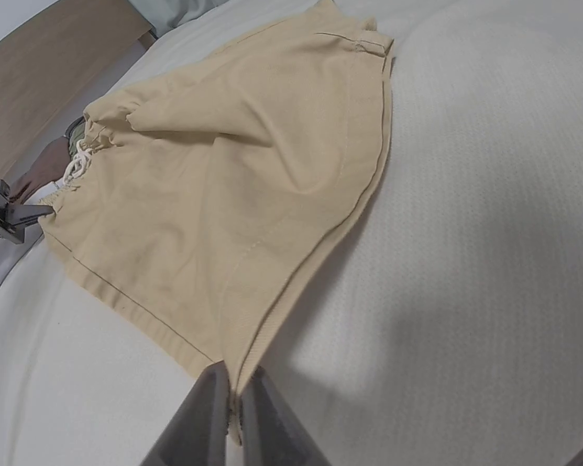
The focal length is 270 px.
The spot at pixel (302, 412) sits 3 inches from the camera.
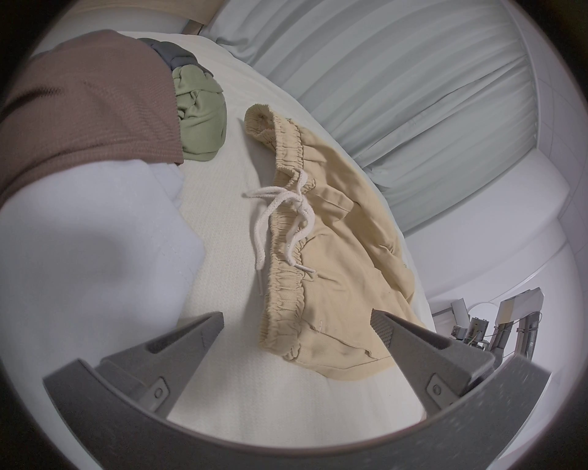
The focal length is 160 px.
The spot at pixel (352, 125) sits 38 inches from the camera.
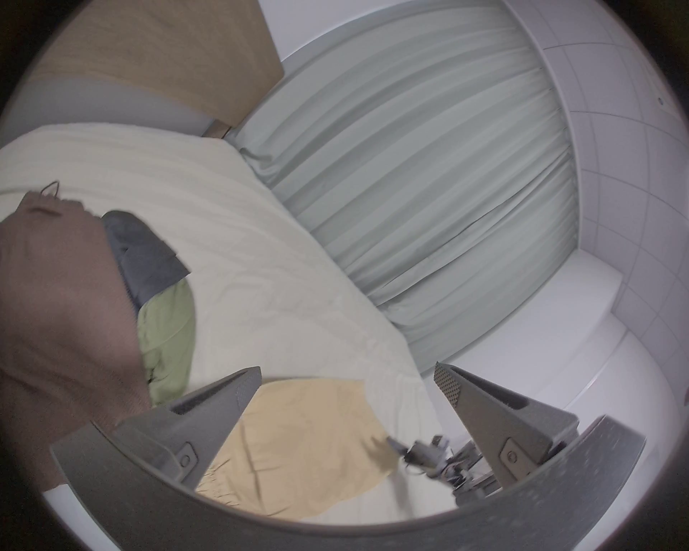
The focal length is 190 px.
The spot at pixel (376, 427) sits 16 inches from the camera.
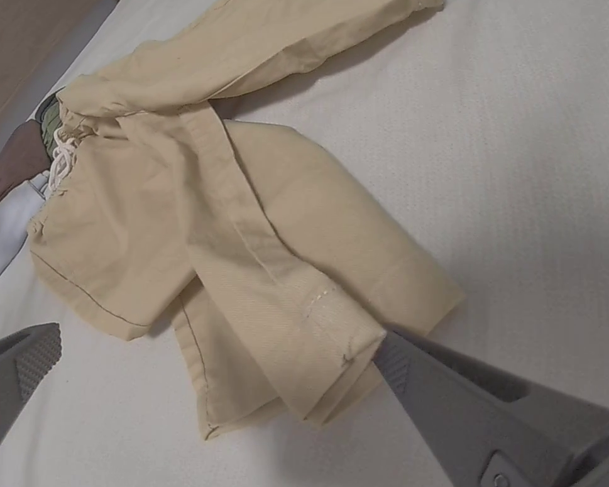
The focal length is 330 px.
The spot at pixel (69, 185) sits 12 inches from the camera.
